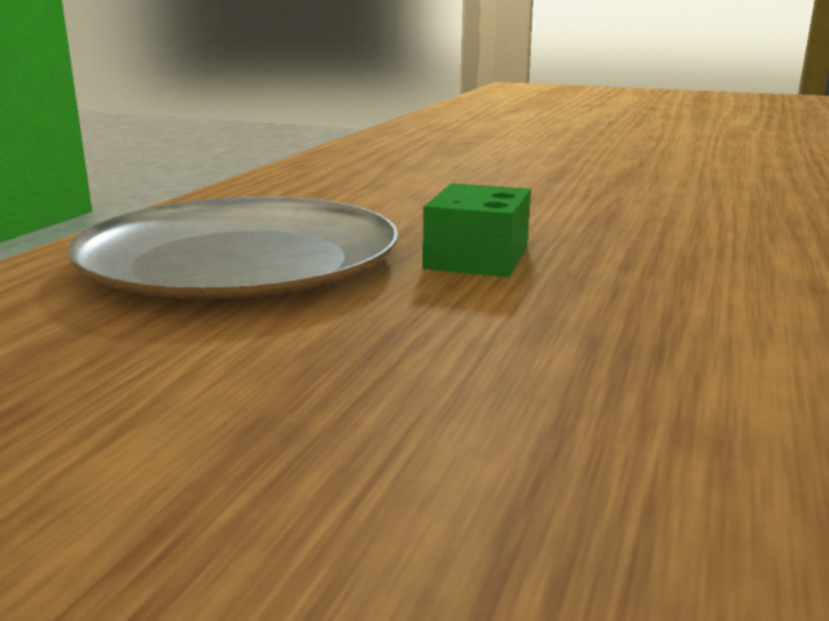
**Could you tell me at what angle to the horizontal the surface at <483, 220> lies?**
~90°.

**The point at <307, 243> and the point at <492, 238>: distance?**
~16 cm.

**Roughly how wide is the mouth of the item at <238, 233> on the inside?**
~24 cm.

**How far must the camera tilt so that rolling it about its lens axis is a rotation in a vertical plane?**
~21°.

